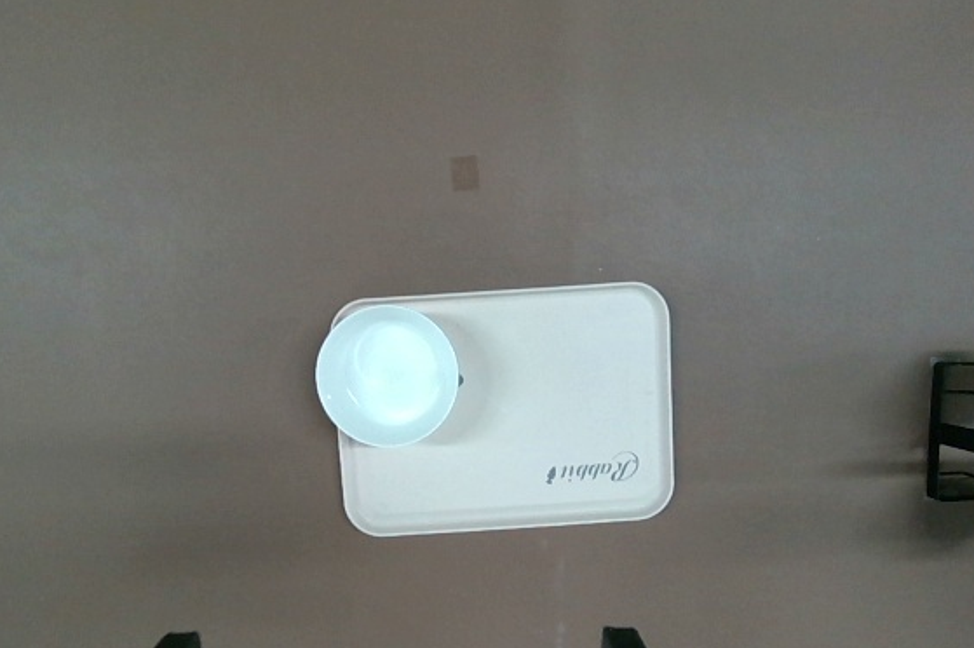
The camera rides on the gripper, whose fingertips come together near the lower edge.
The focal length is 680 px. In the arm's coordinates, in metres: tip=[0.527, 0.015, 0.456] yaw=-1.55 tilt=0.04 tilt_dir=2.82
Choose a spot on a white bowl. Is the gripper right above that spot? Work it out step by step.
White bowl: at (385, 371)
Where the gripper would land: (443, 397)
Gap right in the image ≈ -0.052 m
Gap up in the image ≈ 0.020 m
Image right, in the arm's axes = (cos(yaw), sin(yaw)) = (cos(-1.55), sin(-1.55)) = (0.021, -1.000)
Image up, in the arm's axes = (-sin(yaw), cos(yaw)) = (1.000, 0.021)
Move = gap right × image right + gap up × image up = -0.052 × (0.021, -1.000) + 0.020 × (1.000, 0.021) = (0.019, 0.052) m
Target = tip + move = (0.527, 0.015) + (0.019, 0.052) = (0.546, 0.067) m
Length of the move = √(0.019² + 0.052²) = 0.055 m
Lined up (within 0.02 m)? 0.055 ≥ 0.02, so no
